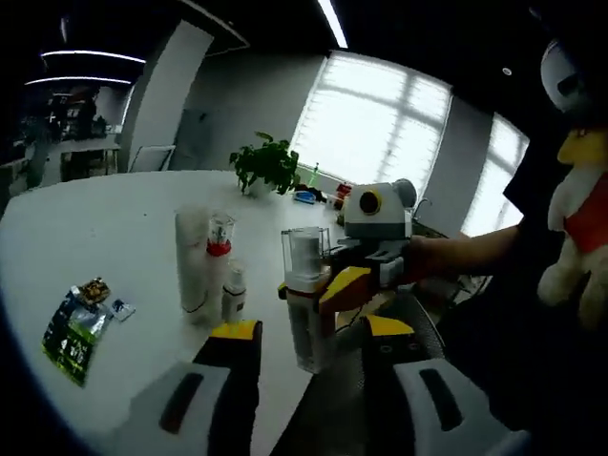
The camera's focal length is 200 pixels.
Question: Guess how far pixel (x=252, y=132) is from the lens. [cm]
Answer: approximately 259.4 cm

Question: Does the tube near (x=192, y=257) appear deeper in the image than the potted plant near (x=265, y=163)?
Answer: nope

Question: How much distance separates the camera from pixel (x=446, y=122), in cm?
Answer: approximately 175.2 cm

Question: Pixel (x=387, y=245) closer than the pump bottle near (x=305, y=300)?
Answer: nope

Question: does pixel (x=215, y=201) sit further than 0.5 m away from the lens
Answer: yep

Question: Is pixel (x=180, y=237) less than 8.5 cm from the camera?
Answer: nope

